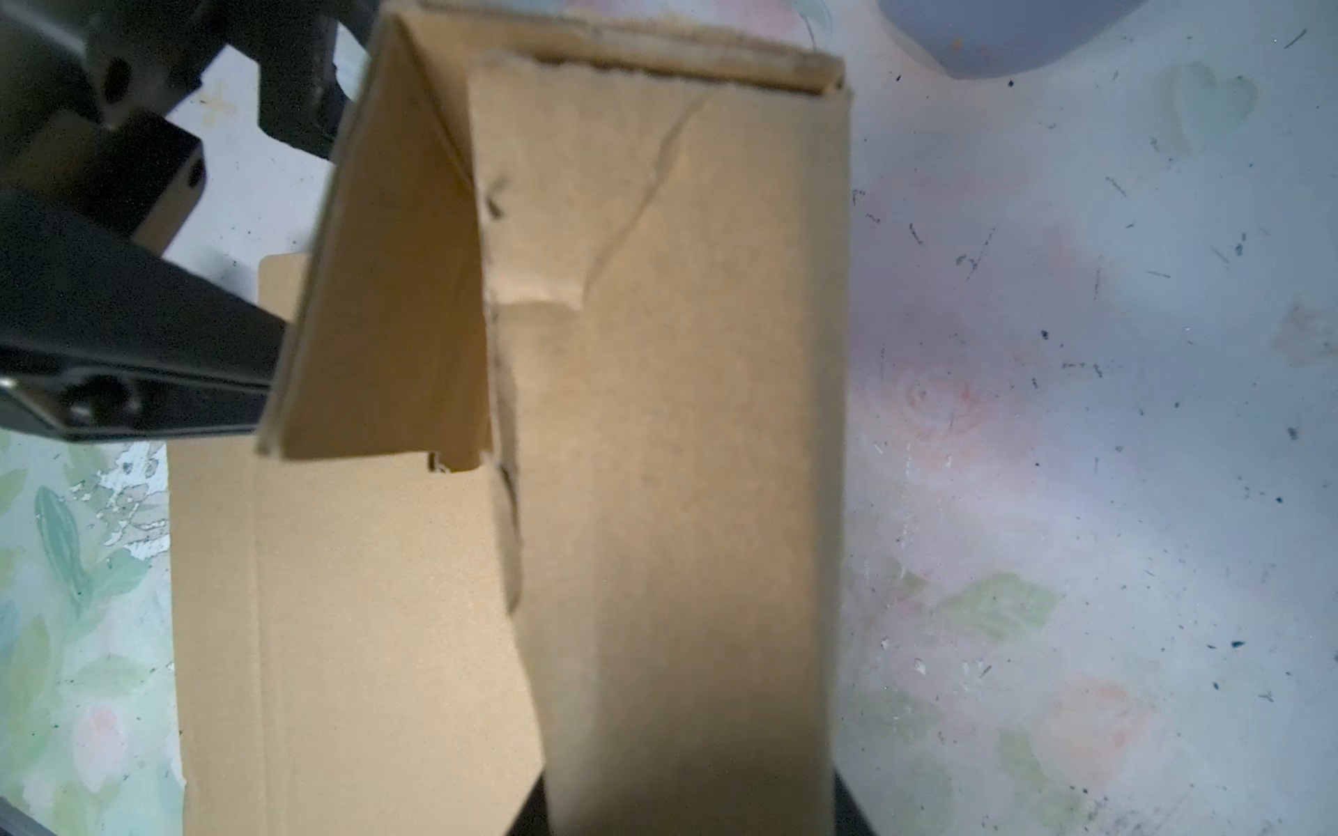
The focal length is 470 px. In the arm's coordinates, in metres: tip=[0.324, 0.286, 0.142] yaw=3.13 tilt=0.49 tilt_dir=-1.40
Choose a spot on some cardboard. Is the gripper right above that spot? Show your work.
Cardboard: at (573, 311)
Where the gripper would land: (704, 552)
Error right in the picture ≈ -0.009 m
Error up in the picture ≈ 0.063 m
Picture right, in the arm's axes = (cos(yaw), sin(yaw)) = (cos(3.13), sin(3.13)) = (-1.000, 0.012)
Picture up, in the arm's axes = (-sin(yaw), cos(yaw)) = (-0.012, -1.000)
Move = error right · picture right + error up · picture up = -0.009 · (-1.000, 0.012) + 0.063 · (-0.012, -1.000) = (0.008, -0.063) m
Goal = tip + move = (0.324, 0.286) + (0.008, -0.063) = (0.332, 0.223) m
Length of the move = √(0.008² + (-0.063)²) = 0.064 m
Lined up (within 0.02 m)? 0.064 ≥ 0.02, so no
